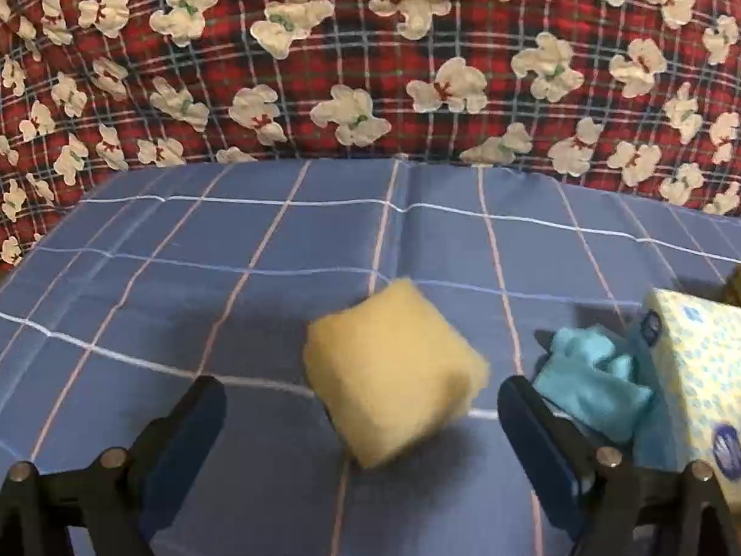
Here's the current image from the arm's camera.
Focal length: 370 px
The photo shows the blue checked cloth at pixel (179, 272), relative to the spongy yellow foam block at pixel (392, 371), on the left.
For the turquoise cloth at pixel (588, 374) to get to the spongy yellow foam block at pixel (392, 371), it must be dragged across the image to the left.
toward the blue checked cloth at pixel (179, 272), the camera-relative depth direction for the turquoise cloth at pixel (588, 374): farther
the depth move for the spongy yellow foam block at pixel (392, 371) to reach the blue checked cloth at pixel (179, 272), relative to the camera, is farther
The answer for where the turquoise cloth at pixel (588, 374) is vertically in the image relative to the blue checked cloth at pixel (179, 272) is down.
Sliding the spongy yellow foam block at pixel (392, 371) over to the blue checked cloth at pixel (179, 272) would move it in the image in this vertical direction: up.
